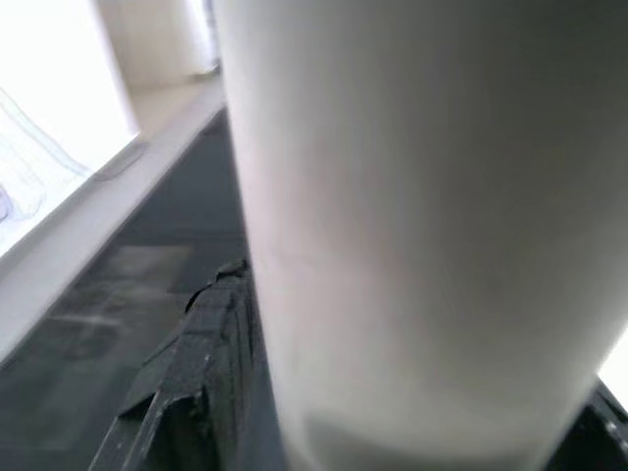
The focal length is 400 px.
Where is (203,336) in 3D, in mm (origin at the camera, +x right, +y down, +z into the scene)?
(-19, 18, 68)

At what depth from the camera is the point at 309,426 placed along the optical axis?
2.52 inches

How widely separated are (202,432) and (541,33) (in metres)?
0.069

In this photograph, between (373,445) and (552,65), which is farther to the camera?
(373,445)

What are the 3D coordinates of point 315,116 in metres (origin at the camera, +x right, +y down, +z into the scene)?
(0.000, -0.013, 0.047)

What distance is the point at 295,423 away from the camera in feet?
0.217

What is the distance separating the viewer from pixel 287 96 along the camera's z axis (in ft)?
0.154

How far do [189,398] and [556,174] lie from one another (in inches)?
2.31

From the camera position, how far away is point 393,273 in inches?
2.06

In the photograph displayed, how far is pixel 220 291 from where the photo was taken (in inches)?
3.13

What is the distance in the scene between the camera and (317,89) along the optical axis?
0.150ft

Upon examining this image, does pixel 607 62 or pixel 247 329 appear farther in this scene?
pixel 247 329

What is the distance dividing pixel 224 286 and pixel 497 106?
5.9 cm

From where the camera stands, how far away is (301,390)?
0.062 meters

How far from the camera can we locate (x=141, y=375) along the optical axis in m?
0.066

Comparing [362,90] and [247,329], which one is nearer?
[362,90]

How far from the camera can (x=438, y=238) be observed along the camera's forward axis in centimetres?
4.9

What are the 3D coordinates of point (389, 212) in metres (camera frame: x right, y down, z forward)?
(0.009, -0.002, 0.049)

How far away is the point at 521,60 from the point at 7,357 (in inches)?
11.92

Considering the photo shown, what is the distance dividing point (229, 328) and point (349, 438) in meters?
0.027
